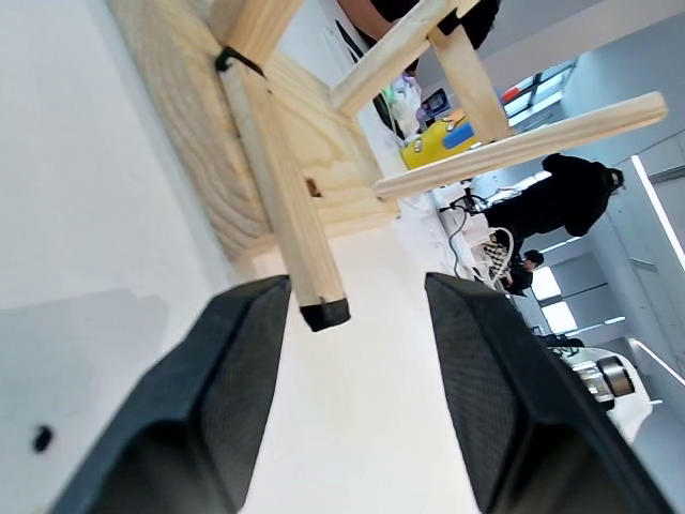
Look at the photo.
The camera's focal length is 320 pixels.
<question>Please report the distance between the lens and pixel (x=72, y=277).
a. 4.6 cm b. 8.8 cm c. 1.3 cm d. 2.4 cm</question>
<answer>b.</answer>
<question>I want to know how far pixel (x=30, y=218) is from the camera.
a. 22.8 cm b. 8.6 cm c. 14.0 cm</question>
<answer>b.</answer>
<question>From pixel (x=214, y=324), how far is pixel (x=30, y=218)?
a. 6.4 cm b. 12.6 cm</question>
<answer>a.</answer>
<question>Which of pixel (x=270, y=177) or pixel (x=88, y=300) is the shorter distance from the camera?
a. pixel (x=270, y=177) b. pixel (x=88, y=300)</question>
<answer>b.</answer>
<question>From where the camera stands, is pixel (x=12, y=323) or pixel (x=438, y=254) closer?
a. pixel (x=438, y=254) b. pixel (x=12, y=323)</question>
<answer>b.</answer>
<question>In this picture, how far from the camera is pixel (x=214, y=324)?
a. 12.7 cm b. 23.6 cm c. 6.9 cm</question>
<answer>c.</answer>
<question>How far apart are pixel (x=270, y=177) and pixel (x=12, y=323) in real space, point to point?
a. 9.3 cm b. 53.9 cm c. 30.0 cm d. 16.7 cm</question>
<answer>a.</answer>
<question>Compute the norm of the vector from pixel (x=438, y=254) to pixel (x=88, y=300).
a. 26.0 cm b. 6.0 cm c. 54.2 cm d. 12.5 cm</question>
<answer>c.</answer>
